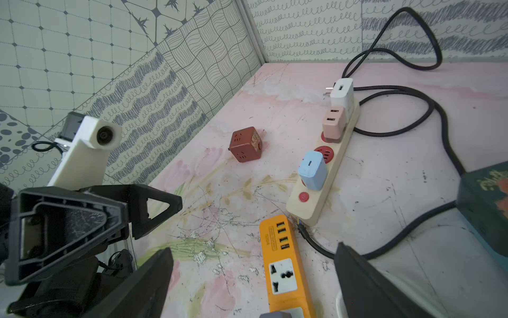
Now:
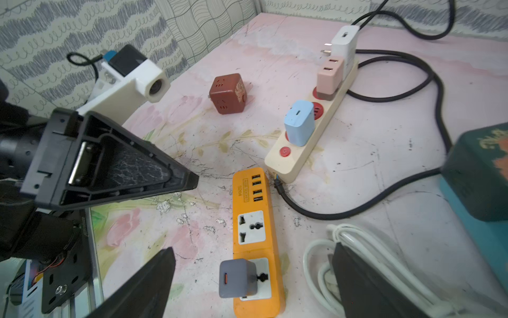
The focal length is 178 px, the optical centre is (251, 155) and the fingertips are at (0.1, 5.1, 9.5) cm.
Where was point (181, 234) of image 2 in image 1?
[218, 285]
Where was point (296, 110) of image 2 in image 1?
[308, 161]
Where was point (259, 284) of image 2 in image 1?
out of view
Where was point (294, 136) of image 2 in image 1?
[310, 183]
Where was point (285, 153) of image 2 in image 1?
[304, 198]
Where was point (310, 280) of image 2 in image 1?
out of view
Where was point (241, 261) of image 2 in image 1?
[277, 313]
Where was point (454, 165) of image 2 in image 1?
[465, 203]
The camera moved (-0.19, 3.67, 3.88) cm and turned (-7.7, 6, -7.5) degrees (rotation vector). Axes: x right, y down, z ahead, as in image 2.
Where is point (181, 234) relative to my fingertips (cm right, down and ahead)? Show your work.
Same point in image 1: (218, 285)
Lens distortion: small, but non-square pixels can throw off triangulation
Estimated depth ≈ 27.4 cm
Right of the camera ≈ -10.7 cm
Down from the camera ≈ 11.3 cm
Offset = (right, down, depth) - fingertips = (-10.7, 11.3, 27.4) - (0.1, 5.1, 9.5) = (-10.8, 6.2, 17.9) cm
Would the fingertips close on that exact spot? no
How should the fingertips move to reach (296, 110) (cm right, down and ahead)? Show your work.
Same point in image 1: (308, 161)
Lens distortion: small, but non-square pixels can throw off triangulation
Estimated depth ≈ 23.5 cm
Right of the camera ≈ 6.0 cm
Down from the camera ≈ -5.6 cm
Offset = (right, down, depth) - fingertips = (6.0, -5.6, 23.5) - (0.1, 5.1, 9.5) = (5.9, -10.7, 14.0) cm
Would the fingertips close on that exact spot? no
